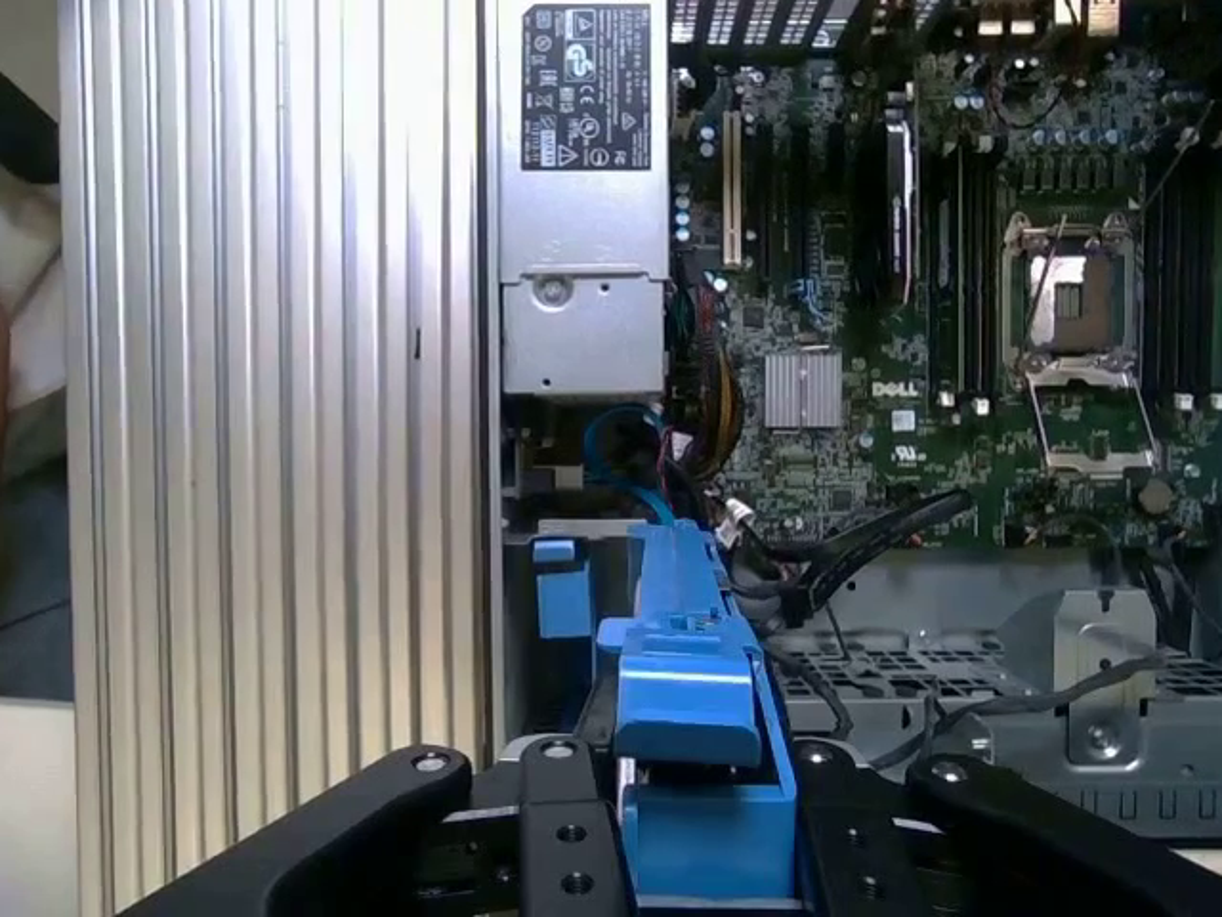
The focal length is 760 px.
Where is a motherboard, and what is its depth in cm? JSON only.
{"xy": [957, 253], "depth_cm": 40.6}
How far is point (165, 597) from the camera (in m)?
0.460
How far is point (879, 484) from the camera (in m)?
0.437
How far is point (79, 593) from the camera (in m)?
0.460
